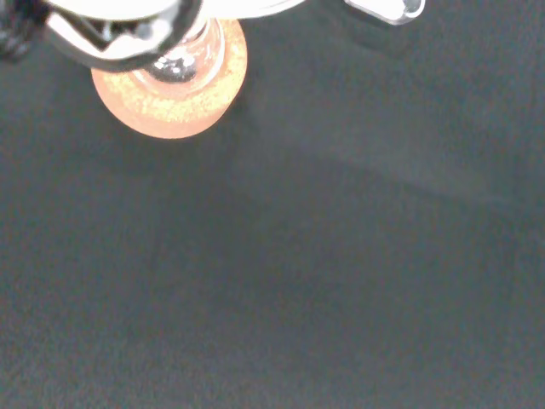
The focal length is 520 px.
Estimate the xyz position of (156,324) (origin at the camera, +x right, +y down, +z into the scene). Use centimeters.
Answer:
(-6.2, 6.2, 27.3)

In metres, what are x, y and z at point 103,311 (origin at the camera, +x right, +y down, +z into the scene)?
(-0.087, 0.054, 0.266)

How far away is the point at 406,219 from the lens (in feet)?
1.073

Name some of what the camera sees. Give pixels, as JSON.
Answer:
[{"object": "cork ring", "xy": [170, 89]}]

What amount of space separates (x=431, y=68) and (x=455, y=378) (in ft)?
0.654

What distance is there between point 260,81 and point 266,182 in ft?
0.200

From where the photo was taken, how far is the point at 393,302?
1.040ft

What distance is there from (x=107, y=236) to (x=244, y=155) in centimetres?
8.7

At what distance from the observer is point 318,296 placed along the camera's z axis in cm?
30.2

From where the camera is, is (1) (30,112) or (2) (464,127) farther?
(2) (464,127)

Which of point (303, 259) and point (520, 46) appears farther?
point (520, 46)

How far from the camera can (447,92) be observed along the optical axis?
34.9 cm

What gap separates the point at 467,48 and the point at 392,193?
0.394 feet

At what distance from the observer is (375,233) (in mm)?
319

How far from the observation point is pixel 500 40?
0.368 metres

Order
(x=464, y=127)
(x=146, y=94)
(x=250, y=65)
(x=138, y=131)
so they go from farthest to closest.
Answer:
(x=464, y=127)
(x=250, y=65)
(x=138, y=131)
(x=146, y=94)

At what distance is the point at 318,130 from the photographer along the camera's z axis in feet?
1.037

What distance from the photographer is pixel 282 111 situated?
12.22 inches
